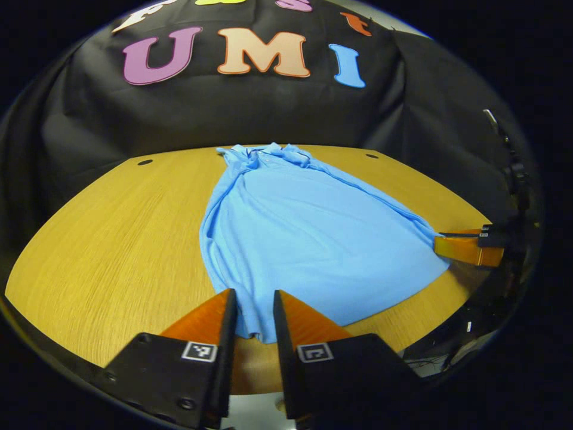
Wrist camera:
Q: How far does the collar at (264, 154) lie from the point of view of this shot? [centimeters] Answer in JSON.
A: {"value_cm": 50.0}
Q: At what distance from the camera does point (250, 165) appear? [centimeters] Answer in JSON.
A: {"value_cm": 39.4}
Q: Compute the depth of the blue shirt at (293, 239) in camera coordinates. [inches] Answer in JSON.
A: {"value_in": 8.4}
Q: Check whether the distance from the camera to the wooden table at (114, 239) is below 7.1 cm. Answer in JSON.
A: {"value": false}
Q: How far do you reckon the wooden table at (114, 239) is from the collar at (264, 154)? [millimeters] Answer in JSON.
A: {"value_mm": 431}
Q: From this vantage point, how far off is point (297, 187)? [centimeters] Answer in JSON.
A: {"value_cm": 33.4}
